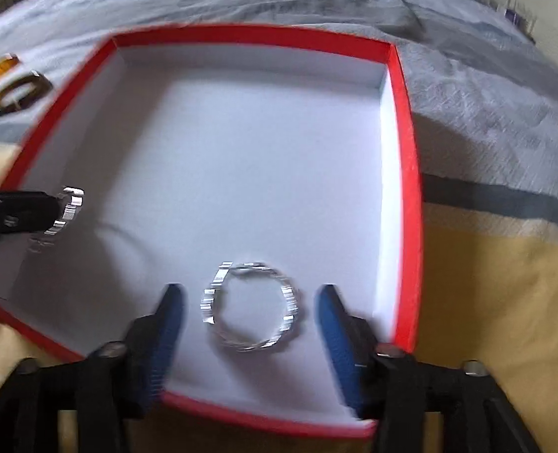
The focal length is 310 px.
Operator: Determine the distance from the surface at (420, 43) to the surface at (261, 27).
Robot: ~202 mm.
Operator: What's the camera's distance to the surface at (239, 298)?
Robot: ~127 mm.
Operator: Please report the distance between the lens and the surface at (403, 255).
Robot: ~112 mm.
